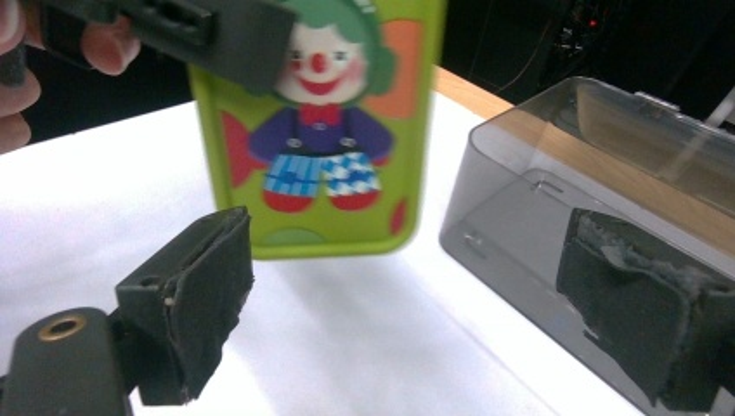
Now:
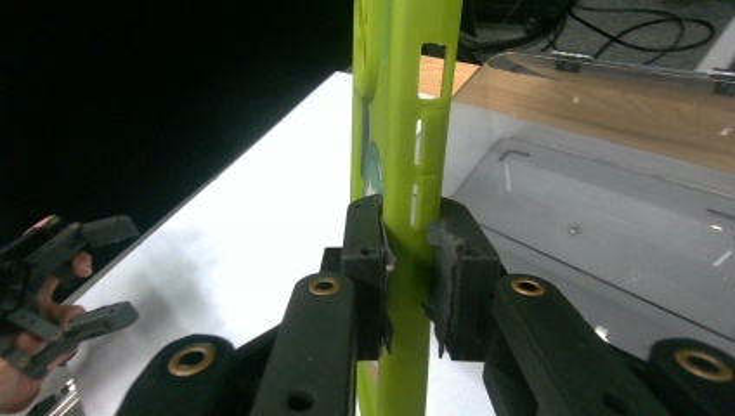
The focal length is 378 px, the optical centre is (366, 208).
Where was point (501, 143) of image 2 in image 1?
[535, 172]
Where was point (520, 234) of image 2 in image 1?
[549, 262]
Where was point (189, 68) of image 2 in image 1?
out of view
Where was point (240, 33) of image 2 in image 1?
out of view
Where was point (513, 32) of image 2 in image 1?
hidden
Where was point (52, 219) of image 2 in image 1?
out of view
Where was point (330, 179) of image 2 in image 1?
hidden
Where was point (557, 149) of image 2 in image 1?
[586, 195]
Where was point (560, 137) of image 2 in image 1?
[590, 186]
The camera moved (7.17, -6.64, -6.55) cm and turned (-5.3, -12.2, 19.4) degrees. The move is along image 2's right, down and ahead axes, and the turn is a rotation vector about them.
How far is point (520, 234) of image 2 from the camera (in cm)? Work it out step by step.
In image 1: (549, 262)
Lens distortion: small
Without the rotation = (549, 262) rotated by (5.3, 12.2, -19.4) degrees = (663, 145)
Shift in x = 663 − 520 = 143 px
Pixels from centre = 663 − 366 = 297 px
Depth = (focal length × move right − pixels from centre × move ahead) / shift = (378 × 7.17 − 297 × (-6.55)) / 143 = (2710.26 − (-1945.35)) / 143 = 4655.61 / 143 = 32.6 cm
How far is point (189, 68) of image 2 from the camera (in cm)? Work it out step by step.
In image 1: out of view, so can't triangulate
Depth by eye ≈ 71.4 cm
